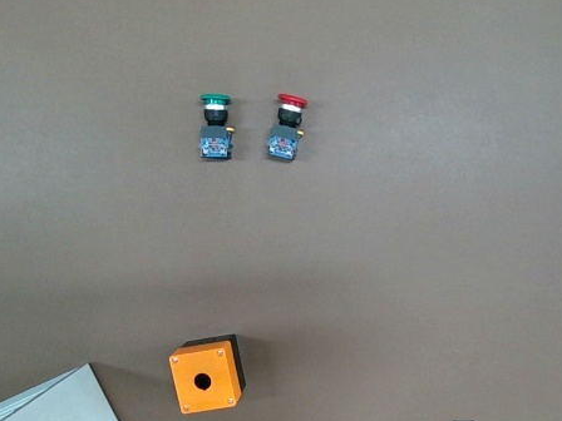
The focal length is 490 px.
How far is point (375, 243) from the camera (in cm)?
65.3
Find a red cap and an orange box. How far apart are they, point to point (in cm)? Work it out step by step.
Red cap: at (290, 99), depth ≈ 60.4 cm
Orange box: at (206, 366), depth ≈ 61.2 cm
Offset across the image ≈ 35.2 cm
Depth offset = 61.2 - 60.4 = 0.8 cm
Total distance = √(offset across the image² + depth offset²) = √(35.2² + 0.8²) = 35.2 cm
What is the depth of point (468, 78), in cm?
62.2
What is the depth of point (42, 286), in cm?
66.6
